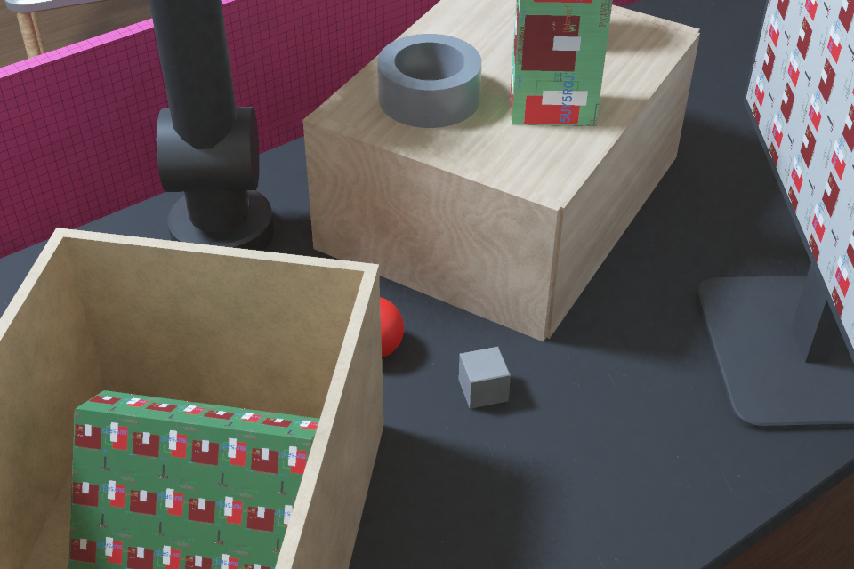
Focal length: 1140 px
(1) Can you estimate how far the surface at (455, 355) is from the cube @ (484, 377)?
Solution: 9 cm
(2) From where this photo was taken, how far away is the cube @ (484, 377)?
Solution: 115 cm
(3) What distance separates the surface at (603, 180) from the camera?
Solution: 122 cm
